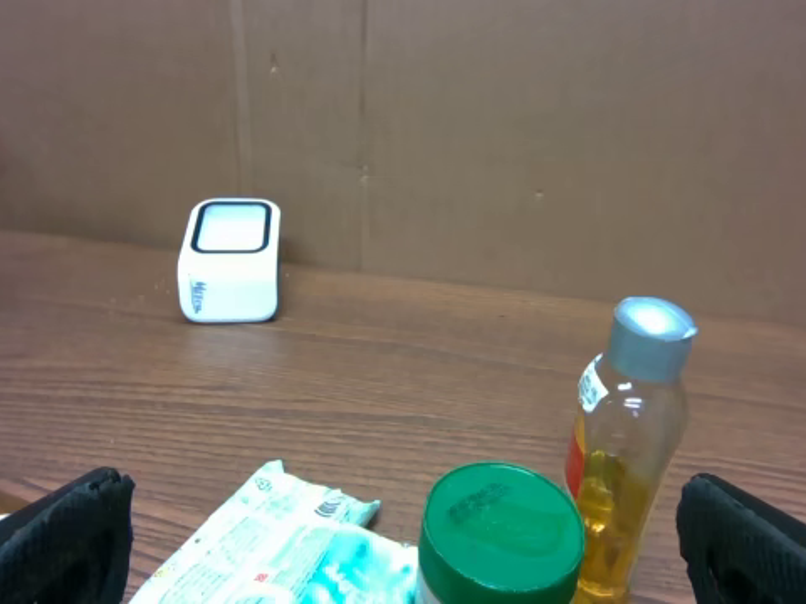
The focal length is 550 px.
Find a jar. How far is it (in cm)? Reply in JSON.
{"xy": [502, 529], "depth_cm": 20.9}
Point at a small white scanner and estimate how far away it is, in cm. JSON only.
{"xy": [227, 262], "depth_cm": 50.2}
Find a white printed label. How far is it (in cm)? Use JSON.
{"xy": [593, 391], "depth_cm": 22.9}
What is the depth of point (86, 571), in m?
0.083
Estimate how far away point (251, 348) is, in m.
0.482
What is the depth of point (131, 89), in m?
0.616
